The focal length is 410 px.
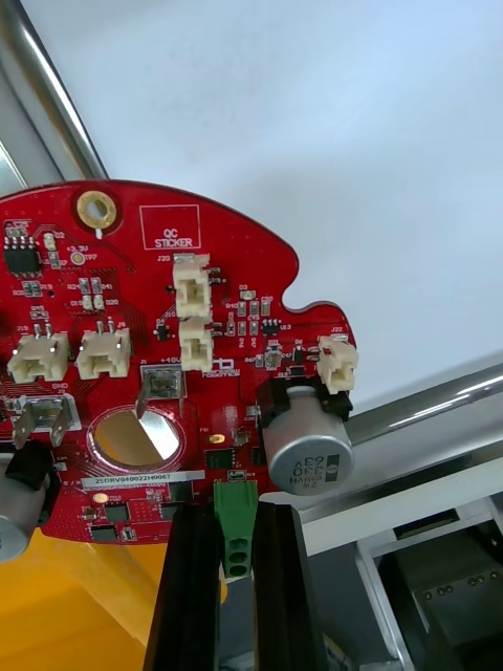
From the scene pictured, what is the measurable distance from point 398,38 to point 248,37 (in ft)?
0.17

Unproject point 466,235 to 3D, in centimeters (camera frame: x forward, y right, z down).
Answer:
(16.9, 9.3, -3.7)

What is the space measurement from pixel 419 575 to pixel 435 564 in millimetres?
24

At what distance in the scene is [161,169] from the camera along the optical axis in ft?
0.48

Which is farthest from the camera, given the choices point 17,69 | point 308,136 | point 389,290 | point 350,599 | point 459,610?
point 350,599

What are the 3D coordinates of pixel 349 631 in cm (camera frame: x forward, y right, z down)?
(149.6, 39.7, 112.6)

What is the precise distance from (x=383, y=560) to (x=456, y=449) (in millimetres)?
444

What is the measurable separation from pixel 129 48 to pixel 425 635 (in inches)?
22.65

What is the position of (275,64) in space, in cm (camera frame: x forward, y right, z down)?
(13.6, 1.1, -8.7)

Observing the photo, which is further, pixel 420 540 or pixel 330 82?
pixel 420 540

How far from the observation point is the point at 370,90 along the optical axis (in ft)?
0.47

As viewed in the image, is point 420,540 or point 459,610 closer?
point 459,610

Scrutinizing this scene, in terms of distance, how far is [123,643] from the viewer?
26.3cm

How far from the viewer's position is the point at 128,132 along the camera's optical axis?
0.14 meters

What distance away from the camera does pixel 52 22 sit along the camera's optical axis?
0.13 meters

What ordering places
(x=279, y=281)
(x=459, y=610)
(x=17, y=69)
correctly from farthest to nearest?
1. (x=459, y=610)
2. (x=17, y=69)
3. (x=279, y=281)

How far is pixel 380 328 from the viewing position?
185 millimetres

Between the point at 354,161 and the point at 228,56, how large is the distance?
0.186 ft

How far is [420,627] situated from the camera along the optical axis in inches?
17.67

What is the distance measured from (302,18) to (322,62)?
0.047ft

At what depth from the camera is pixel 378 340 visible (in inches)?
7.39

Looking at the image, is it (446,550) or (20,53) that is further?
(446,550)

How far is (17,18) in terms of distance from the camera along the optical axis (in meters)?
0.12
